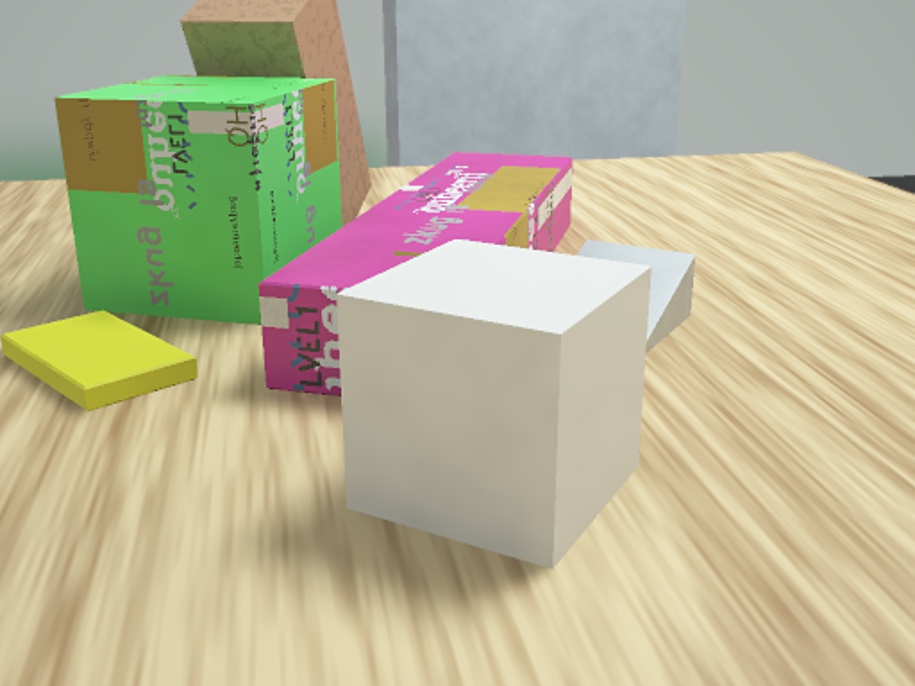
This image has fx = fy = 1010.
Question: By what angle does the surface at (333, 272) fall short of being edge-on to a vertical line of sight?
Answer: 90 deg

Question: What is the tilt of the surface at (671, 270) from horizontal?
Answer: 23 deg

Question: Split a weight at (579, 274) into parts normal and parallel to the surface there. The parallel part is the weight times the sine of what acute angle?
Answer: 0 deg

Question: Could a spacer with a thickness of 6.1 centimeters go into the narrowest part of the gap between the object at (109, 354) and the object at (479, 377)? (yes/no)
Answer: Yes

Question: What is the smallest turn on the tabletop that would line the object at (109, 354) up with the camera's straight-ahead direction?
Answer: 44 deg

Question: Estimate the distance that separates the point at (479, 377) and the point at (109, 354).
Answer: 16.0 centimeters

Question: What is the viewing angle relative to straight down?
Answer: 69 deg

